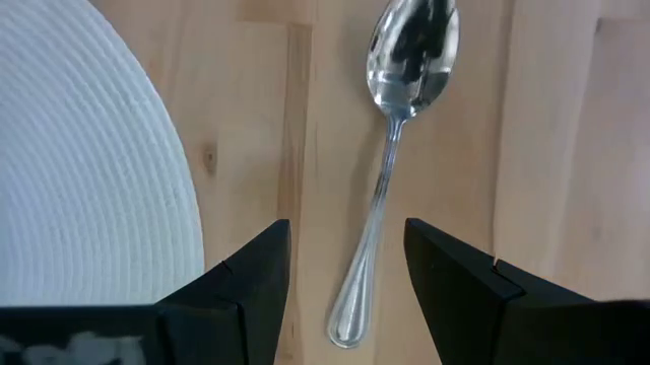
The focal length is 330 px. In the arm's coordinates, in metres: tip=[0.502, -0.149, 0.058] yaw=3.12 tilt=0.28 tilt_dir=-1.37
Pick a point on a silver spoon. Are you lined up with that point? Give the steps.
Silver spoon: at (388, 165)
Spot straight below the gripper: (351, 209)
Error right in the image ≈ 0.018 m
Error up in the image ≈ 0.021 m
Image right, in the arm's axes = (cos(yaw), sin(yaw)) = (cos(3.12), sin(3.12)) = (-1.000, 0.022)
Image up, in the arm's axes = (-sin(yaw), cos(yaw)) = (-0.022, -1.000)
Move = error right × image right + error up × image up = 0.018 × (-1.000, 0.022) + 0.021 × (-0.022, -1.000) = (-0.018, -0.021) m
Goal = tip + move = (0.502, -0.149) + (-0.018, -0.021) = (0.484, -0.170) m
Length of the move = √((-0.018)² + (-0.021)²) = 0.028 m
Lined up (within 0.02 m)? 0.028 ≥ 0.02, so no
